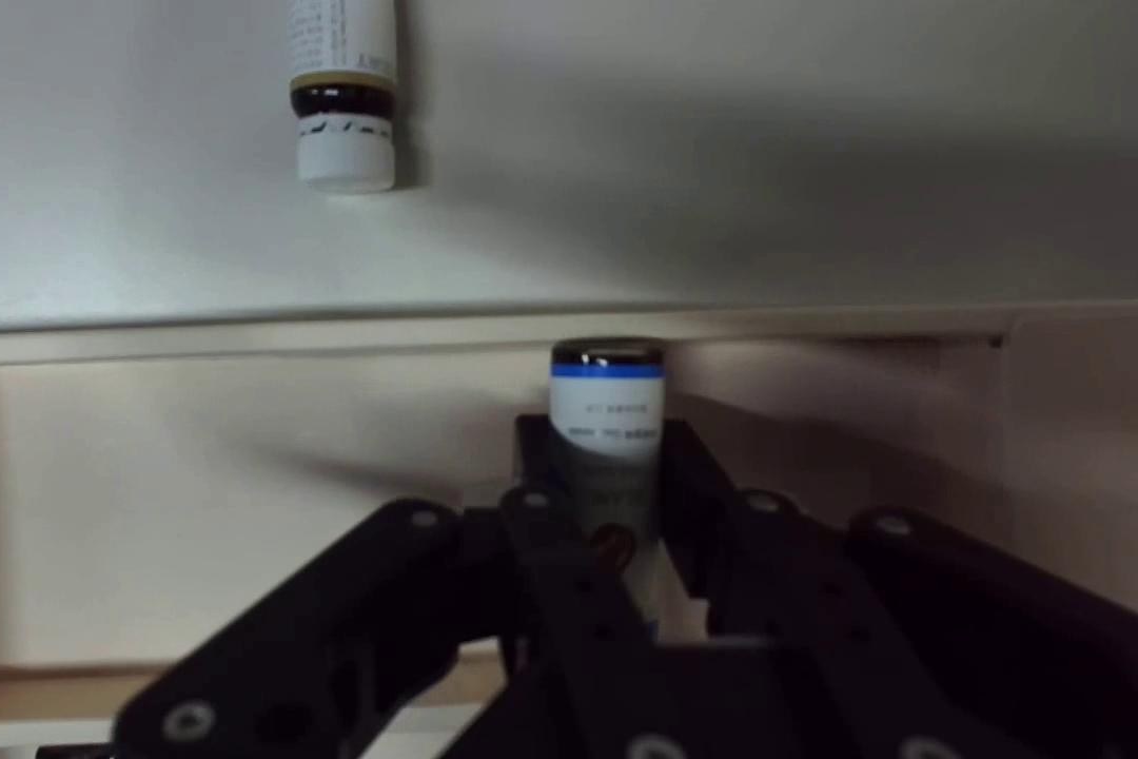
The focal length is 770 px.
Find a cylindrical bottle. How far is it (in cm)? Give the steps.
Position in the image: (358, 77)
Opposite edges: (291, 96), (394, 96)
Span in the image = 394 - 291 = 103 px
Actual span: about 2.2 cm
Distance from the camera = focal length * actual span / span in the image = 770 * 2.2 / 103 = 16.4 cm
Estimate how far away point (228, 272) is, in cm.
18.3
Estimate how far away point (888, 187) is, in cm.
18.5
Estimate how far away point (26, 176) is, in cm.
18.0
